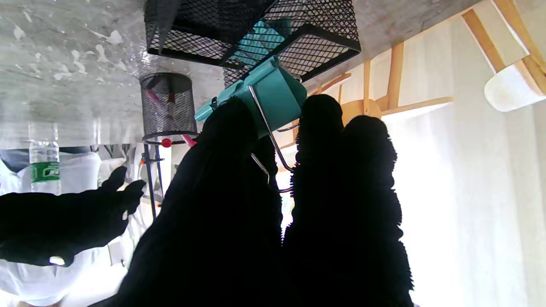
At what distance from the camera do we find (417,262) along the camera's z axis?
288mm

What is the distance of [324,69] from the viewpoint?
6.97 inches

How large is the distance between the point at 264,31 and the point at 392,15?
21.5 cm

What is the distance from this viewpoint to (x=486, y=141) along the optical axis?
0.249m

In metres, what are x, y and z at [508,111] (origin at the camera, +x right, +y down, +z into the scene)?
(0.251, -0.047, 0.237)

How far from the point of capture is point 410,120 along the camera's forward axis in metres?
0.322

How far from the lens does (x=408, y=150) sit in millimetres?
317

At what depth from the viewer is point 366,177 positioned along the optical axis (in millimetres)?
101

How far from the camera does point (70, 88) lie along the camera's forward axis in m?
0.361

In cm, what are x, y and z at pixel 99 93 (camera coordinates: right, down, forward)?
(-28.4, -10.7, 39.3)

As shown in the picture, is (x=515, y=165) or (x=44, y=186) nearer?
(x=515, y=165)

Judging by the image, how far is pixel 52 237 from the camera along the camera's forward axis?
0.874 feet

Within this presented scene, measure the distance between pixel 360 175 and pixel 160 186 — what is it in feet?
4.537

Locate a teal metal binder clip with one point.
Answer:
(264, 91)

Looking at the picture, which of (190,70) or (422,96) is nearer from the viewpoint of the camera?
(422,96)

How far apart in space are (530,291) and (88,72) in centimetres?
55.6

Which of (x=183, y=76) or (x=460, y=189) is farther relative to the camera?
(x=183, y=76)

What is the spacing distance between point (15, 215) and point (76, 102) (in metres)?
0.236
